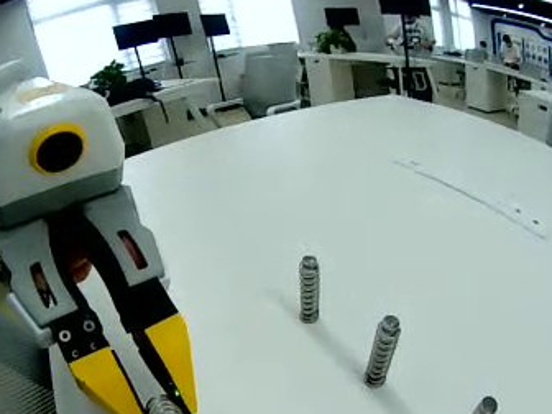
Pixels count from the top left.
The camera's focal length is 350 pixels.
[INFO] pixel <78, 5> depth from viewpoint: 354.6 centimeters
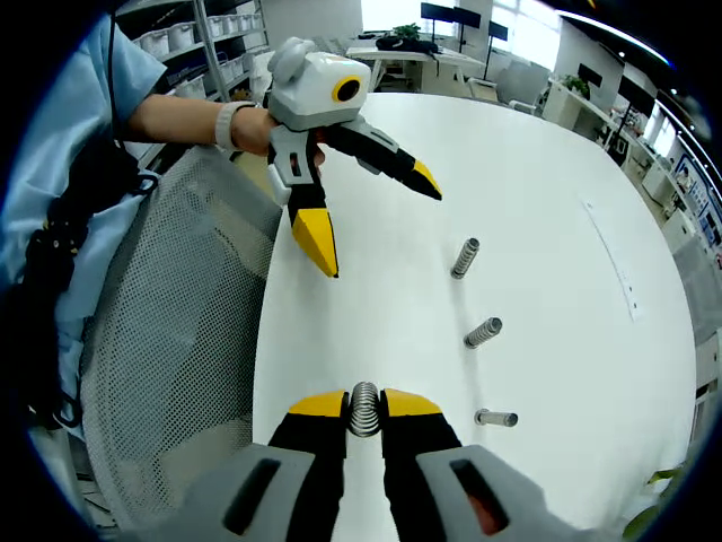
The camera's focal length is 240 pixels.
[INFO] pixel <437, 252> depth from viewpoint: 28.0 centimeters
